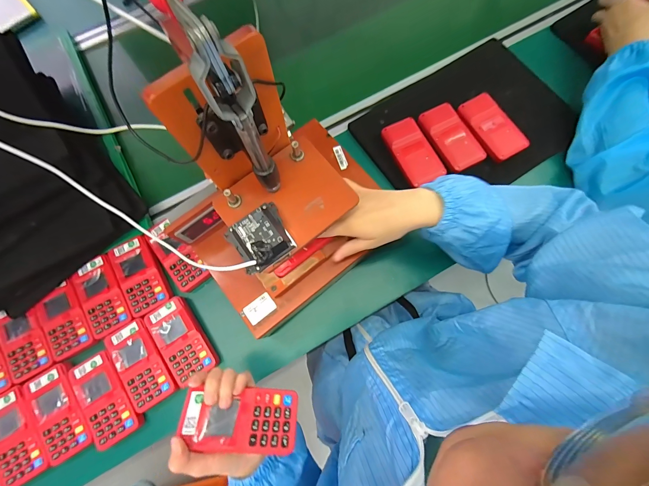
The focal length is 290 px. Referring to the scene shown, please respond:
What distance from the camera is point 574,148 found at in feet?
1.558

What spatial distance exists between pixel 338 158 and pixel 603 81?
42.0 centimetres

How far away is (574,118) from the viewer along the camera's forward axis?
0.483m

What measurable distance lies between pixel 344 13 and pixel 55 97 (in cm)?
75.3

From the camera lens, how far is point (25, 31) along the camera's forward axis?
54.0 centimetres

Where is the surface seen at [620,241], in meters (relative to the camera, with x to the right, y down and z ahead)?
(0.292, -0.002, 0.285)

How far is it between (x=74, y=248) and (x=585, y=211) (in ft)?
2.269

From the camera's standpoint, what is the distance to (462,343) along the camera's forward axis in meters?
0.315

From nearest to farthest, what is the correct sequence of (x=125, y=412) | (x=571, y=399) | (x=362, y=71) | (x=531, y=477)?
(x=531, y=477), (x=571, y=399), (x=125, y=412), (x=362, y=71)

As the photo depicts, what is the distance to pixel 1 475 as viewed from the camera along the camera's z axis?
38.5cm

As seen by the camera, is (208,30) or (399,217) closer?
(208,30)

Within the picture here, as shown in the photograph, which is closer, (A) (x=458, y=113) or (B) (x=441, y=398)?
(B) (x=441, y=398)

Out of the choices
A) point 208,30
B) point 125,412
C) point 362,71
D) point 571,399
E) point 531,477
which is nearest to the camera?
point 531,477

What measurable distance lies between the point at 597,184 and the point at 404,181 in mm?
291

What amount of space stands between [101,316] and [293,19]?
0.876 m

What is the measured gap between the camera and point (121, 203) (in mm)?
444

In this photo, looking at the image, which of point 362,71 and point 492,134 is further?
point 362,71

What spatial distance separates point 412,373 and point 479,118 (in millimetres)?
439

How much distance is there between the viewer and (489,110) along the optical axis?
497 millimetres

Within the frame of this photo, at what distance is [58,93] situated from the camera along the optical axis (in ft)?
1.640

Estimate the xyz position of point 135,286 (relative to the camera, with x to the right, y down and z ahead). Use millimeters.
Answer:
(-295, 68, 450)

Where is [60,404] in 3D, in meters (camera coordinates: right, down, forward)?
(-0.370, 0.227, 0.405)

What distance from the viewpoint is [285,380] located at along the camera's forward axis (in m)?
1.047
